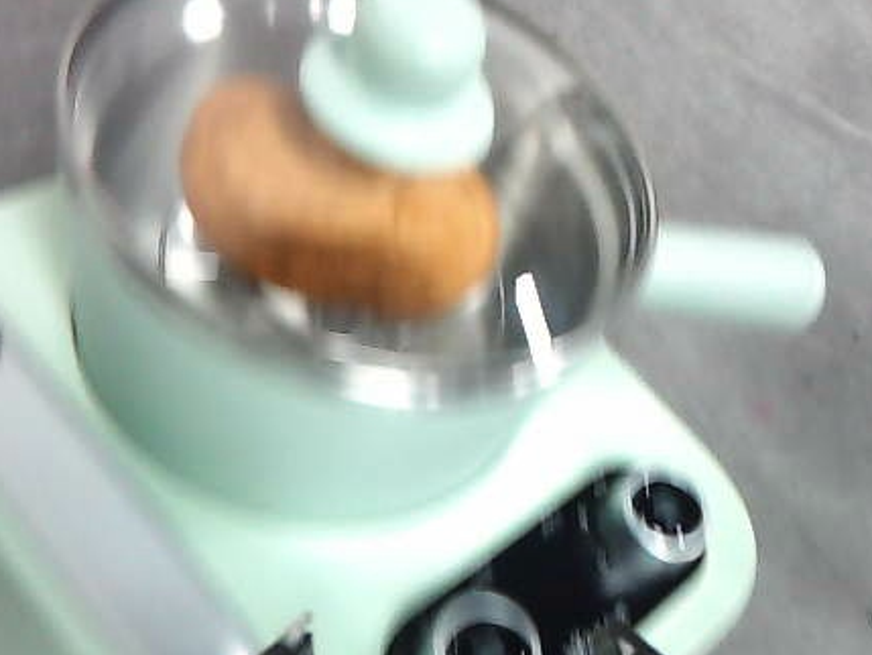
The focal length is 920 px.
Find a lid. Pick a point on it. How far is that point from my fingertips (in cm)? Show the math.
Where the fingertips would meet: pixel (457, 620), depth ≈ 13.3 cm
Lid: pixel (206, 17), depth ≈ 25.1 cm
Forward = object depth − fingertip depth = 25.1 − 13.3 = 11.8 cm
Right of the fingertips ≈ -6.8 cm
Down from the fingertips ≈ -14.0 cm
Straight-line distance = √(forward² + right² + down²) = √(11.8² + (-6.8)² + (-14.0)²) = 19.5 cm
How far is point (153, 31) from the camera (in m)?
0.240
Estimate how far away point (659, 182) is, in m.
0.505
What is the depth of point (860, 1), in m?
0.681
